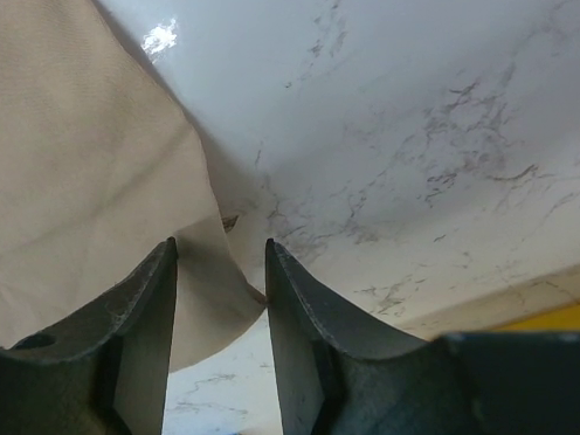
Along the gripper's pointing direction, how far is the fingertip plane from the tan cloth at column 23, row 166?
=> 2.5 cm.
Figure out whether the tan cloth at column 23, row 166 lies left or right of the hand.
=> Left.
